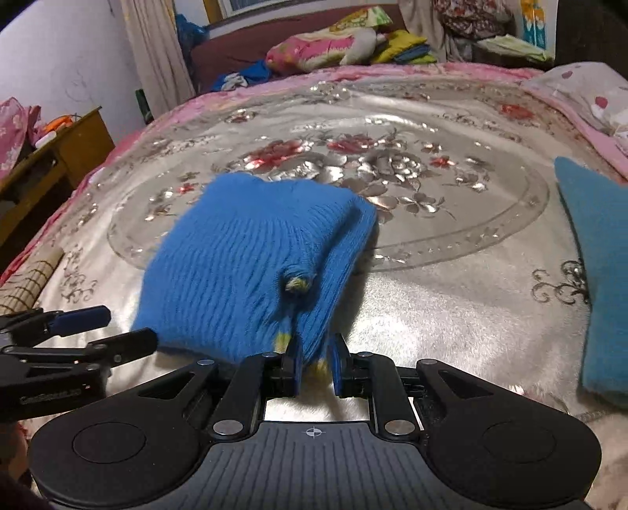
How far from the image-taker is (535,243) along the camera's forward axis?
0.751 ft

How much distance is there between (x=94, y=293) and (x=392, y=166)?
17.03 inches

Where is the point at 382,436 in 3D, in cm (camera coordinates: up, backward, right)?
(-3.6, -5.5, 1.4)

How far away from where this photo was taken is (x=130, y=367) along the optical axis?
22.4 cm

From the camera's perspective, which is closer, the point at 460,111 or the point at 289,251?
the point at 289,251

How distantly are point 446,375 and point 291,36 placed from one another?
198.6cm

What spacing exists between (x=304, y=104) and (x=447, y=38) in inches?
59.69

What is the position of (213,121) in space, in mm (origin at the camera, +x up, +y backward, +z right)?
(409, -694, -278)

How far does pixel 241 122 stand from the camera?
2.061 feet

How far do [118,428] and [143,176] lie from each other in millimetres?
619

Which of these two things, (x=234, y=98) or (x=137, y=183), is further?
(x=234, y=98)

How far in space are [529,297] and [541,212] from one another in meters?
0.136

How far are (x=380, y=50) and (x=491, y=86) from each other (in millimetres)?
965

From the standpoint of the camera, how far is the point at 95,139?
1088 millimetres

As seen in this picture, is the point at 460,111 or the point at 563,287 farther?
the point at 460,111

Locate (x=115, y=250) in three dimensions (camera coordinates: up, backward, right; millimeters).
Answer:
(30, -355, -290)

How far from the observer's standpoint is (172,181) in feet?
1.556

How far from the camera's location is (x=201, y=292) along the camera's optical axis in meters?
0.191

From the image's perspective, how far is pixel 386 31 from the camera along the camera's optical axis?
4.128 feet

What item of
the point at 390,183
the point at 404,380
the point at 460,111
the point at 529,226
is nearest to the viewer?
the point at 404,380

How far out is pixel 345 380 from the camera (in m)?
0.087

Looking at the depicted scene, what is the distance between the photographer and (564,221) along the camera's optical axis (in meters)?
0.238

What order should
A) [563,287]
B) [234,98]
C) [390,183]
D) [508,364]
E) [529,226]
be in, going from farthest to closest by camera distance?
[234,98], [390,183], [529,226], [563,287], [508,364]
